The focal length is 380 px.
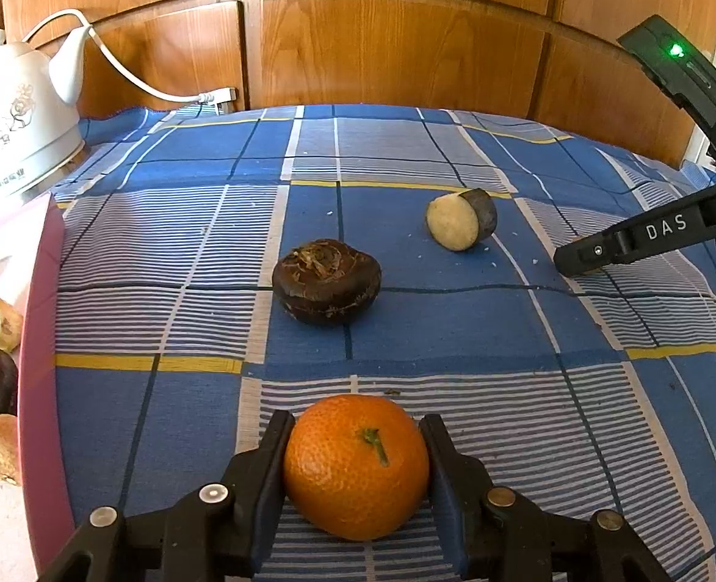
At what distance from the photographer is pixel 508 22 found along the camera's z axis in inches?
14.54

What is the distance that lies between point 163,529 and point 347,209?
7.99 inches

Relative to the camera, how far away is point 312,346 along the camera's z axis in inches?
5.87

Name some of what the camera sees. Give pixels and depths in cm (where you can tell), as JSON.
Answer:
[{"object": "dark brown water chestnut", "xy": [326, 282]}, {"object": "white electric kettle", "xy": [12, 126]}, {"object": "pink-rimmed white tray", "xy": [46, 364], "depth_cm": 11.3}, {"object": "orange tangerine", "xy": [357, 474], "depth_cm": 8.3}]

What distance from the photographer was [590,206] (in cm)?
28.0

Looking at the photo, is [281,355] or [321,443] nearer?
[321,443]

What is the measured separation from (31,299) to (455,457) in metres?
0.172

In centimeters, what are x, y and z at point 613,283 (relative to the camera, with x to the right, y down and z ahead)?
(16.4, -0.9, 20.1)

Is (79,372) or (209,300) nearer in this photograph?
(79,372)

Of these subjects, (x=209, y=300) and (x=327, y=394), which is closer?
(x=327, y=394)

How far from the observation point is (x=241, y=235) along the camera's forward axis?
0.205m

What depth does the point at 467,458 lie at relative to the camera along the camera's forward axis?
0.287ft

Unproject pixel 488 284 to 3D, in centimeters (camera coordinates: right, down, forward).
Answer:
(6.8, -0.4, 18.8)

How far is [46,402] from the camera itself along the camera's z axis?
0.332 ft

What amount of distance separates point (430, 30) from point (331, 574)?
51.4cm

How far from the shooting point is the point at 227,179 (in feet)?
0.835

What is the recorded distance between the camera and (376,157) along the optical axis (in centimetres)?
29.8

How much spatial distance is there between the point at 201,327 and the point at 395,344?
0.083m
